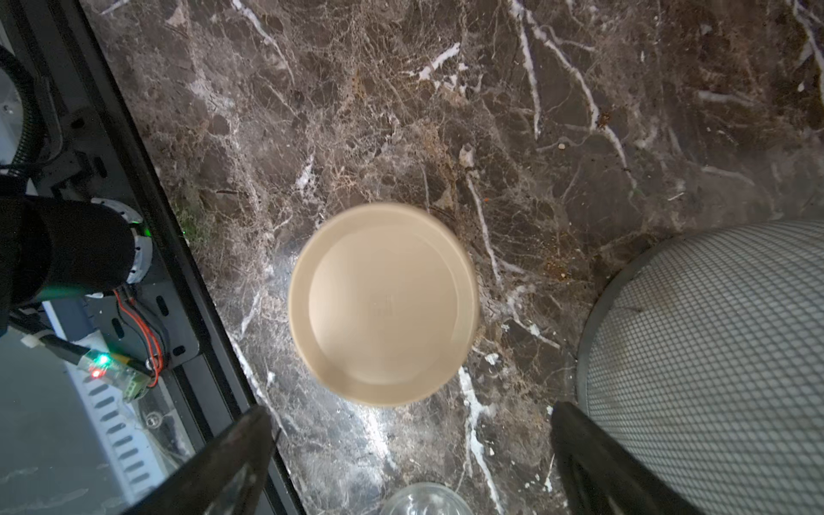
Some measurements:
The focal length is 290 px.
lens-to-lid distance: 11.8 centimeters.
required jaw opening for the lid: 7.9 centimeters.
